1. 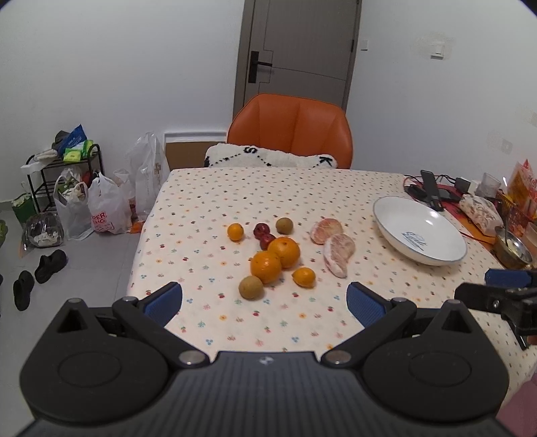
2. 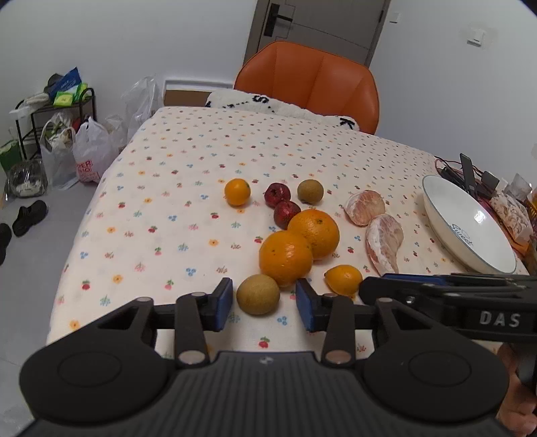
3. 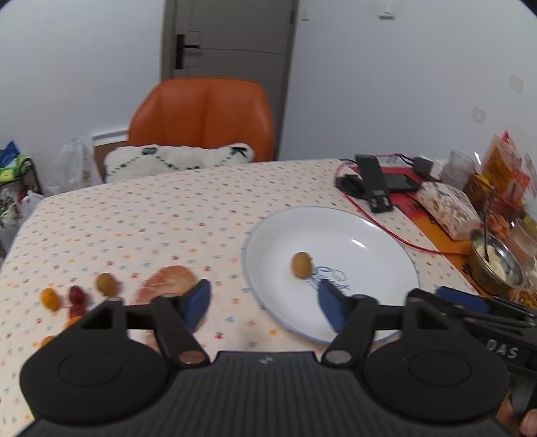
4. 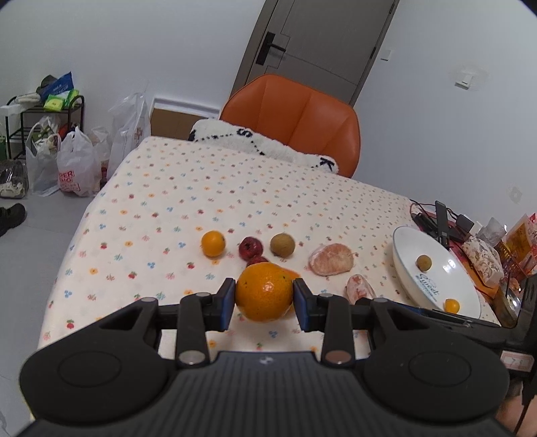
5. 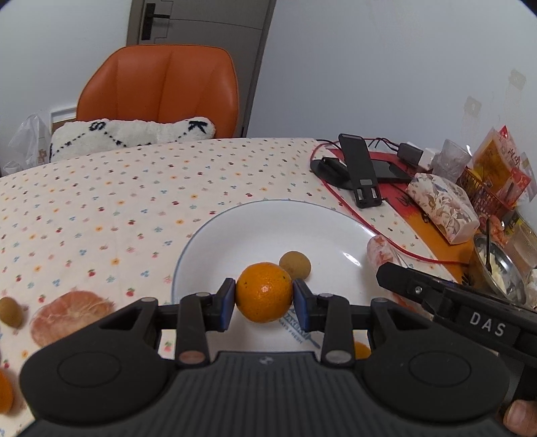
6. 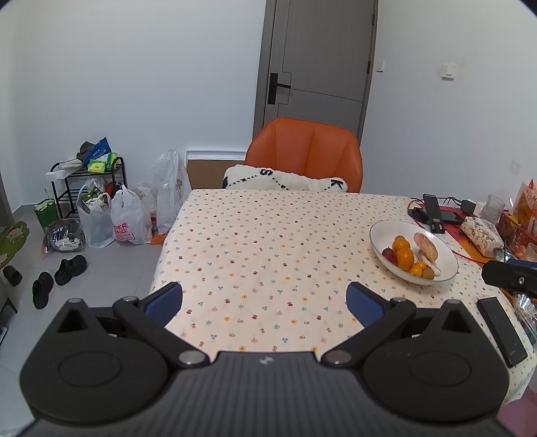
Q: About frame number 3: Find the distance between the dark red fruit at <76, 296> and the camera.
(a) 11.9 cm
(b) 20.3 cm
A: b
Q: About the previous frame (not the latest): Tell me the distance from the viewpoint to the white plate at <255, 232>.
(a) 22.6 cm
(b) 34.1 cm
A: a
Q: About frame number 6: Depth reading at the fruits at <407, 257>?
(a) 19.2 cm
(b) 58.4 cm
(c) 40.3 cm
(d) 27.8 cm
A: c
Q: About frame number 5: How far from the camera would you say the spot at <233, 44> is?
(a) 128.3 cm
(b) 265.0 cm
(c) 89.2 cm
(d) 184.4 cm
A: a
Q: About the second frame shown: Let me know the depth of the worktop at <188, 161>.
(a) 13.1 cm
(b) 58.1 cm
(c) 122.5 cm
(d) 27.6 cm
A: d
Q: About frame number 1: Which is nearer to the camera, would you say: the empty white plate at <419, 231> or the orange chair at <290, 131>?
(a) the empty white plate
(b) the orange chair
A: a
